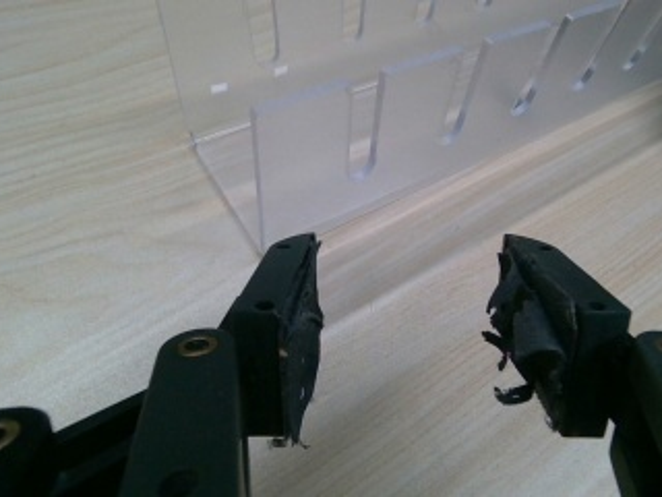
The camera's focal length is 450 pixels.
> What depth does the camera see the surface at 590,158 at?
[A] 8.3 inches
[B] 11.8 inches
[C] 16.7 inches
A
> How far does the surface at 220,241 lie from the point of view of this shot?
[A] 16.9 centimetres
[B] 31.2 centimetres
A
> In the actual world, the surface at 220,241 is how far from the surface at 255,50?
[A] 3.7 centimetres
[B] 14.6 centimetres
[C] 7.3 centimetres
C
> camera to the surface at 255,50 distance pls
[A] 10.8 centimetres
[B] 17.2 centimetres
B
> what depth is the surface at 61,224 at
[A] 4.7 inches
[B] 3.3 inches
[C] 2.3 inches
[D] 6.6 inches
D
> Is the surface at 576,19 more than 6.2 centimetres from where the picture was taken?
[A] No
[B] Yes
B
